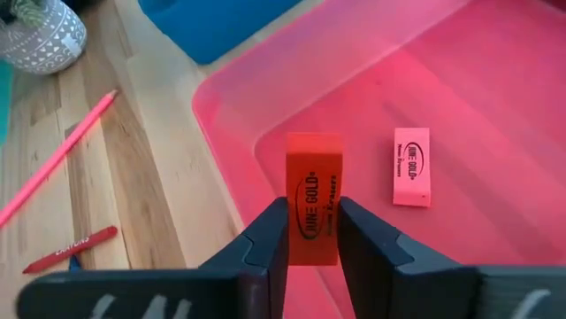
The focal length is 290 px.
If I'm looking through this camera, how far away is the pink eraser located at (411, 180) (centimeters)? Roughly 17.3 cm.
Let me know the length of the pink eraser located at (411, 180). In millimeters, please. It's 50 mm long.
